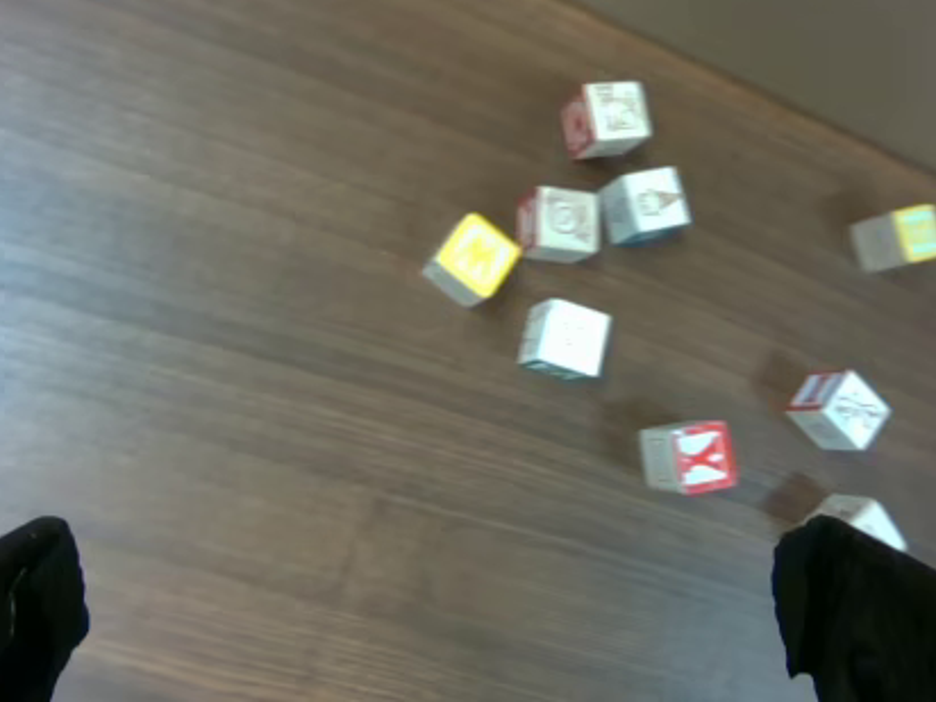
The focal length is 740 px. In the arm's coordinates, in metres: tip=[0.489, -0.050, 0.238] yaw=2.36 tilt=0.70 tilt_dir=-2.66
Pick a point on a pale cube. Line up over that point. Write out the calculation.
Pale cube: pixel (646, 203)
Where the gripper would land: (301, 478)
Offset right in the picture ≈ 0.158 m
Offset up in the picture ≈ 0.133 m
Picture right, in the arm's axes = (cos(yaw), sin(yaw)) = (cos(2.36), sin(2.36)) = (-0.710, 0.704)
Picture up, in the arm's axes = (-sin(yaw), cos(yaw)) = (-0.704, -0.710)
Move = offset right × picture right + offset up × picture up = 0.158 × (-0.710, 0.704) + 0.133 × (-0.704, -0.710) = (-0.206, 0.017) m
Target = tip + move = (0.489, -0.050) + (-0.206, 0.017) = (0.283, -0.033) m
Length of the move = √((-0.206)² + 0.017²) = 0.207 m
Already lined up (within 0.02 m)? 0.207 ≥ 0.02, so no
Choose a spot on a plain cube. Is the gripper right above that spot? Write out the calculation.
Plain cube: pixel (837, 410)
Where the gripper would land: (301, 478)
Offset right in the picture ≈ 0.262 m
Offset up in the picture ≈ 0.034 m
Picture right, in the arm's axes = (cos(yaw), sin(yaw)) = (cos(2.36), sin(2.36)) = (-0.710, 0.704)
Picture up, in the arm's axes = (-sin(yaw), cos(yaw)) = (-0.704, -0.710)
Move = offset right × picture right + offset up × picture up = 0.262 × (-0.710, 0.704) + 0.034 × (-0.704, -0.710) = (-0.210, 0.160) m
Target = tip + move = (0.489, -0.050) + (-0.210, 0.160) = (0.279, 0.110) m
Length of the move = √((-0.210)² + 0.160²) = 0.264 m
Lined up (within 0.02 m)? 0.264 ≥ 0.02, so no
